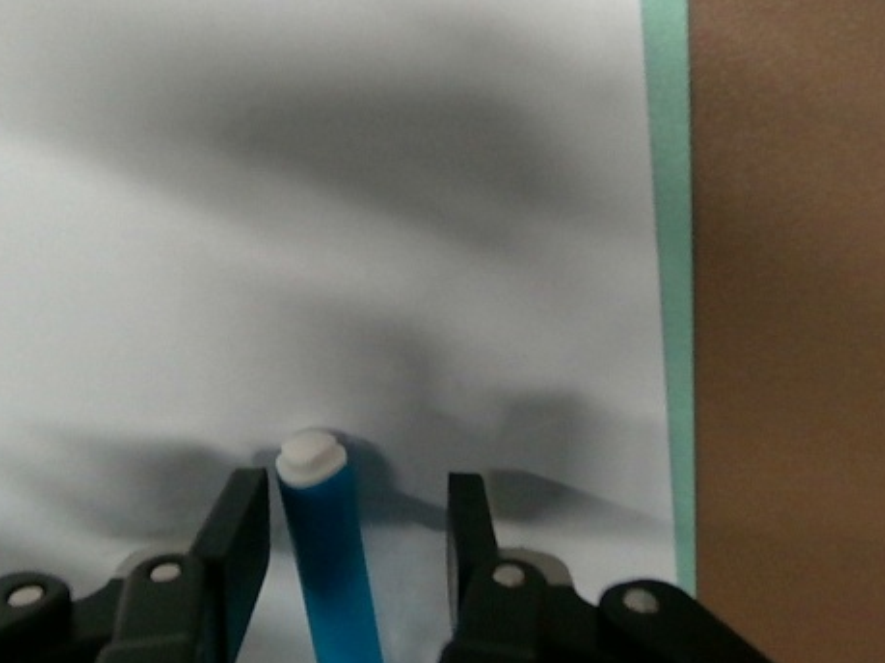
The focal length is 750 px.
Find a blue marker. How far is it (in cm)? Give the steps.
Location: (332, 600)
Endpoints: (299, 577), (365, 564)
Span in the image = √((365 − 299)² + (577 − 564)²) = 67 px
Actual span ≈ 1.4 cm
Depth = focal length × actual span ÷ span in the image = 750 × 1.4 ÷ 67 = 15.7 cm
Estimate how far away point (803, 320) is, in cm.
15.6
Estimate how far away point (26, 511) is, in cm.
17.2
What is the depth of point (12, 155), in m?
0.15
